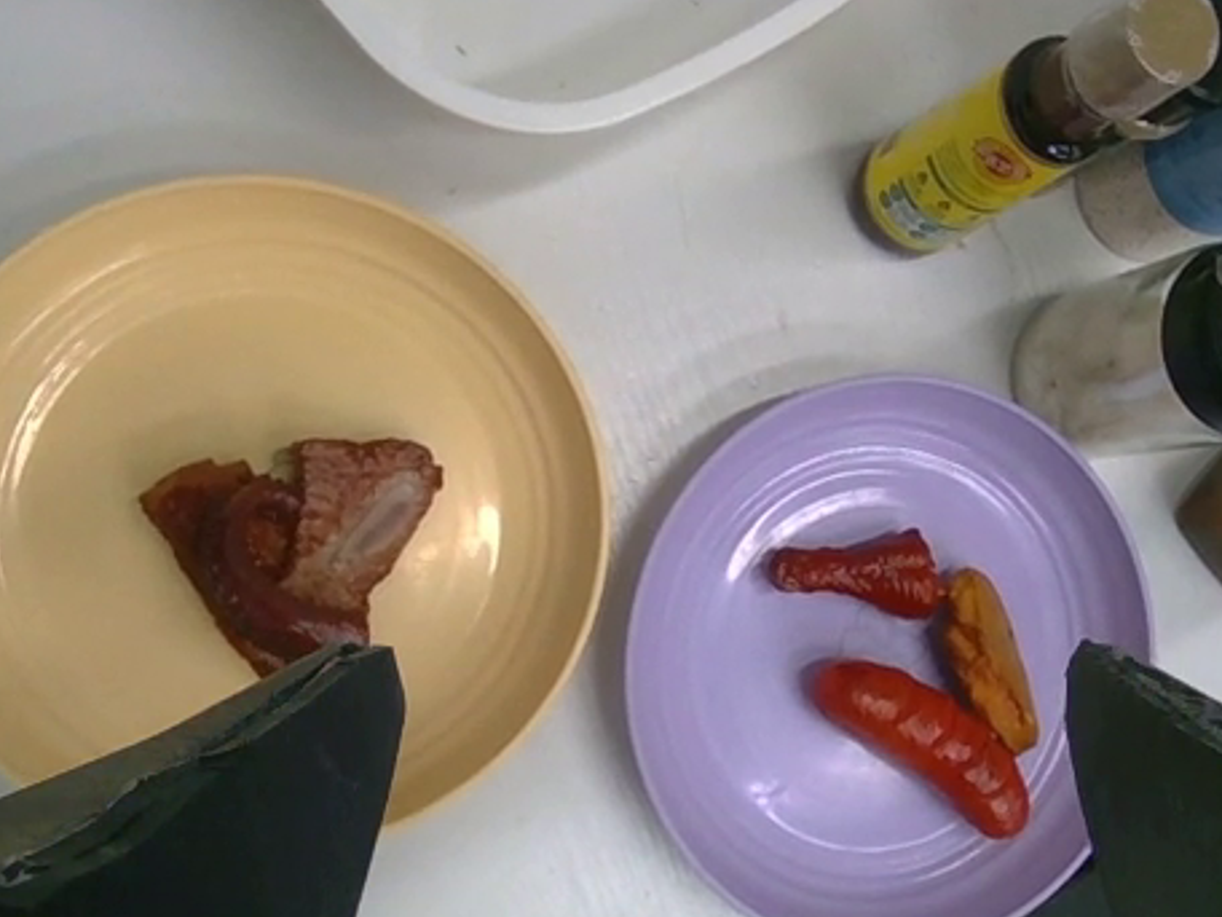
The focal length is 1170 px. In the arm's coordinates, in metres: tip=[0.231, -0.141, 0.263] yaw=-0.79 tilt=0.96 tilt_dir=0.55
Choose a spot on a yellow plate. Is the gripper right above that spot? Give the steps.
Yellow plate: pixel (237, 315)
Where the gripper would land: (502, 618)
Error right in the picture ≈ -0.082 m
Error up in the picture ≈ 0.092 m
Picture right, in the arm's axes = (cos(yaw), sin(yaw)) = (cos(-0.79), sin(-0.79)) = (0.704, -0.710)
Picture up, in the arm's axes = (-sin(yaw), cos(yaw)) = (0.710, 0.704)
Move = error right * picture right + error up * picture up = -0.082 * (0.704, -0.710) + 0.092 * (0.710, 0.704) = (0.008, 0.123) m
Goal = tip + move = (0.231, -0.141) + (0.008, 0.123) = (0.239, -0.018) m
Length of the move = sqrt(0.008^2 + 0.123^2) = 0.123 m
Lined up (within 0.02 m)? 0.123 >= 0.02, so no
